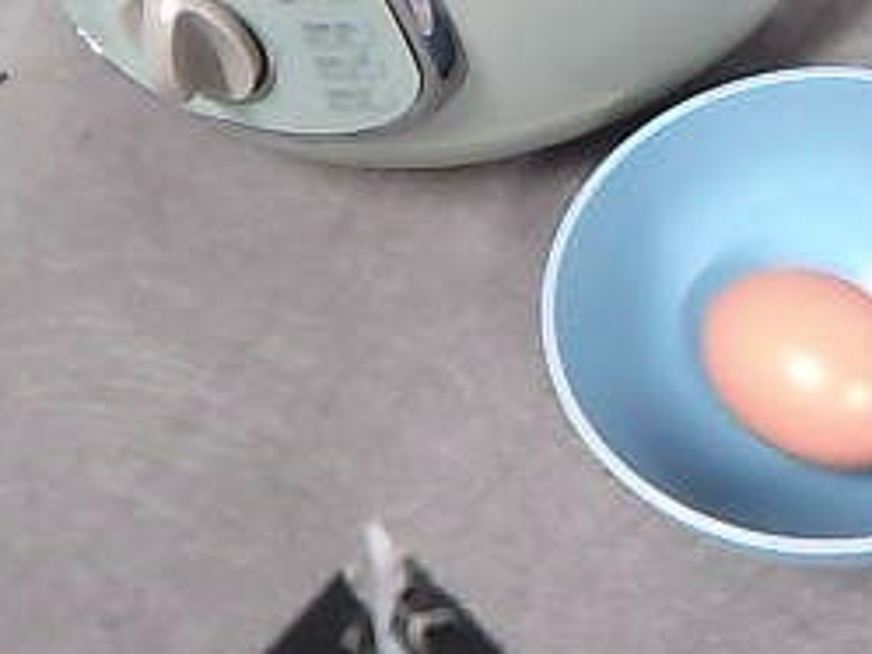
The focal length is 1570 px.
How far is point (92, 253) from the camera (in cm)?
47.0
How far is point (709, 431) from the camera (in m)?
0.384
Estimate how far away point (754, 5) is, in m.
0.405
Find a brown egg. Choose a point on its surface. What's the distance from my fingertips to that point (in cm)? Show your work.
Where the fingertips would meet: pixel (383, 607), depth: about 13.4 cm
Brown egg: pixel (828, 368), depth: about 35.7 cm
Forward = object depth - fingertip depth = 35.7 - 13.4 = 22.3 cm
Right of the fingertips: about 10.0 cm
Down from the fingertips: about -1.1 cm
Straight-line distance = sqrt(forward^2 + right^2 + down^2) = sqrt(22.3^2 + 10.0^2 + (-1.1)^2) = 24.5 cm
